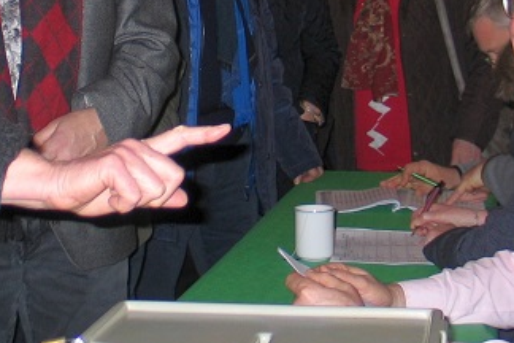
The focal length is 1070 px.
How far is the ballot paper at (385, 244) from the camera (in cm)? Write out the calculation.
Edges: (332, 255), (428, 260)
True size ≈ 20.9 cm
Size in pixels = sqrt((428 - 332)^2 + (260 - 255)^2) = 96 px
Distance from the camera = focal length * true size / size in pixels = 1070 * 20.9 / 96 = 232.9 cm
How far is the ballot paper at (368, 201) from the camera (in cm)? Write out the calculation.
Edges: (314, 202), (422, 197)
True size ≈ 28.0 cm
Size in pixels = sqrt((422 - 314)^2 + (202 - 197)^2) = 108 px
Distance from the camera = focal length * true size / size in pixels = 1070 * 28.0 / 108 = 277.4 cm
